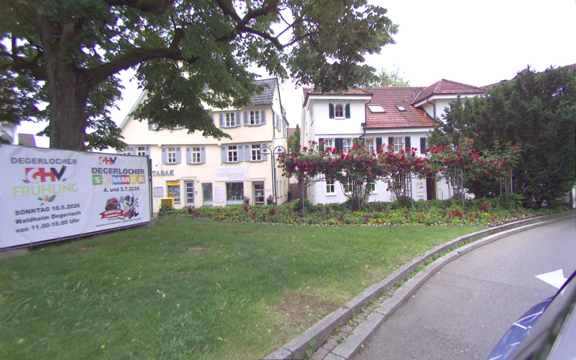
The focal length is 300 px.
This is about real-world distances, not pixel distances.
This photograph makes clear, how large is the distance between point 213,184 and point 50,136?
49.8 feet

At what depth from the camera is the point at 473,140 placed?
1195 cm

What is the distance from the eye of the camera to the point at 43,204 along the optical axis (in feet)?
19.0

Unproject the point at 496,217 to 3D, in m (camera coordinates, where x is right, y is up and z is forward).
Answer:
(6.94, -1.29, 9.73)

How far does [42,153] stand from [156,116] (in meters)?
6.37

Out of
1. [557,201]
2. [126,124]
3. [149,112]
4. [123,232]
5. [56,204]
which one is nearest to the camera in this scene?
[56,204]

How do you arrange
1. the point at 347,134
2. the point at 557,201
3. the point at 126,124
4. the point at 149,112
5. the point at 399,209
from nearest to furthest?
the point at 399,209 < the point at 149,112 < the point at 557,201 < the point at 347,134 < the point at 126,124

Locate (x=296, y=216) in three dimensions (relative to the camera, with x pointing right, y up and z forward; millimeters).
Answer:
(426, -1308, 10074)

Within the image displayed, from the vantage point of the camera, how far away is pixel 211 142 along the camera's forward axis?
22126 mm

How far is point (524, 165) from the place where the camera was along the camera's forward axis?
12.9 m

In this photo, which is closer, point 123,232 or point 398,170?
point 123,232

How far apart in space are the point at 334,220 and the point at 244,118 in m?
14.2

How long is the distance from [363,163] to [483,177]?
7.17 meters

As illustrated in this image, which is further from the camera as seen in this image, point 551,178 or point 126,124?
point 126,124

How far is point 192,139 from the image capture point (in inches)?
879

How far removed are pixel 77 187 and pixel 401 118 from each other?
72.8ft

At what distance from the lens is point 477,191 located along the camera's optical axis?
14327mm

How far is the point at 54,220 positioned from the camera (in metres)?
5.96

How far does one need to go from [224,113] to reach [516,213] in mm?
17863

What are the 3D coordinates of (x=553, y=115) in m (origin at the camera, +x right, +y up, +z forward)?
(10.30, 2.27, 11.40)

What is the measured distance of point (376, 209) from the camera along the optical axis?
10339 millimetres

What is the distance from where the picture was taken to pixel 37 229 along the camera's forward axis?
5.67 m

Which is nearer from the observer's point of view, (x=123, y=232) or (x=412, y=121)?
(x=123, y=232)
